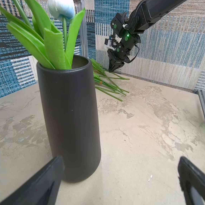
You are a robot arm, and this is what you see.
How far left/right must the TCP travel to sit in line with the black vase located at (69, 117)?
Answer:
Probably 0.066 metres left.
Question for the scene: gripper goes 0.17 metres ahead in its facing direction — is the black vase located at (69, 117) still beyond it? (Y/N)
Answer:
N
